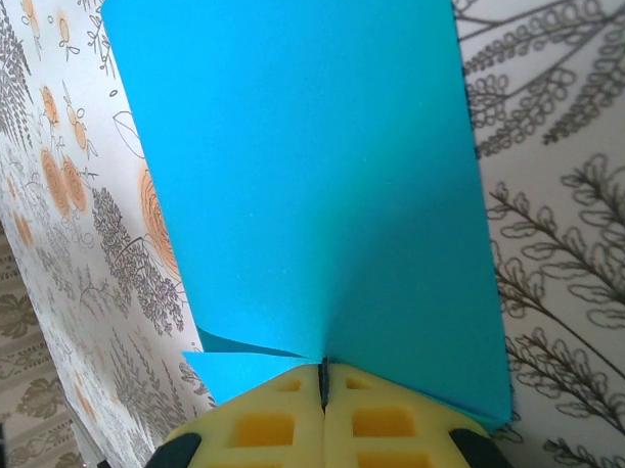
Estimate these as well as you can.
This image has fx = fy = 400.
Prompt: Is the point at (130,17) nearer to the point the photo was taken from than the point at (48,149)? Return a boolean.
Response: True

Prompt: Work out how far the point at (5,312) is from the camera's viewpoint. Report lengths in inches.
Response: Roughly 22.6 inches from the viewpoint.

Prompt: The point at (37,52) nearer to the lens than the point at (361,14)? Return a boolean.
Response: False

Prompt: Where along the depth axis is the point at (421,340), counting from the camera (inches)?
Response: 2.8 inches, roughly.

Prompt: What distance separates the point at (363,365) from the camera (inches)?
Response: I'd say 3.3 inches.

